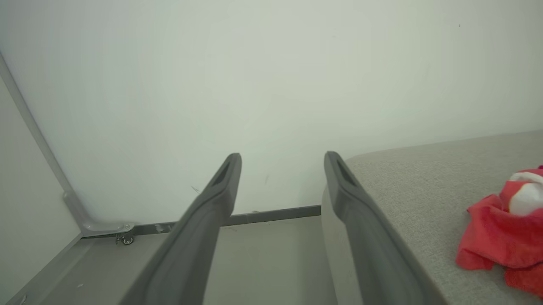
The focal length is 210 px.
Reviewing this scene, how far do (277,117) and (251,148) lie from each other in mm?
135

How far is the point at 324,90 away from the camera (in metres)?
0.608

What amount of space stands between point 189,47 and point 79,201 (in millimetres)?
733

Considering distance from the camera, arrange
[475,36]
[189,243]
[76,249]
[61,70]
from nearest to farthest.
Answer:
[189,243]
[475,36]
[61,70]
[76,249]

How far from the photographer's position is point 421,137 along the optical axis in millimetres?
662

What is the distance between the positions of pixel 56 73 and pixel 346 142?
0.939 m

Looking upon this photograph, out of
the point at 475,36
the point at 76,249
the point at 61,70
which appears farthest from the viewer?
the point at 76,249

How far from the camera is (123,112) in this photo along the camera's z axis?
2.153ft

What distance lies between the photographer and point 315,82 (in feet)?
1.967

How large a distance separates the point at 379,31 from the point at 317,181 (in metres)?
0.474

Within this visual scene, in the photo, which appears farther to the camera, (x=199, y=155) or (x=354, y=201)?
(x=199, y=155)

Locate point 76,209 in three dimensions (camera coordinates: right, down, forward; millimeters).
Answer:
(-751, 156, 768)

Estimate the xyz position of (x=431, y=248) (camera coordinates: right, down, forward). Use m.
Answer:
(0.175, 0.088, 0.226)

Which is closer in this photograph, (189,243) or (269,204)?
(189,243)

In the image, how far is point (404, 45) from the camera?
0.544m

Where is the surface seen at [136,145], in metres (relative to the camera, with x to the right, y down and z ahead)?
(-0.463, -0.078, 0.703)

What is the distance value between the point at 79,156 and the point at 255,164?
63.2cm

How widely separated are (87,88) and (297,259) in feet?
2.792

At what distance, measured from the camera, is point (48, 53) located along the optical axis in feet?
1.918

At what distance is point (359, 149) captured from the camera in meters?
0.687

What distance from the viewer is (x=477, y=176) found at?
0.296 metres

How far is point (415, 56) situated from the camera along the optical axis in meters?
0.554

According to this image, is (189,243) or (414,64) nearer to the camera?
(189,243)
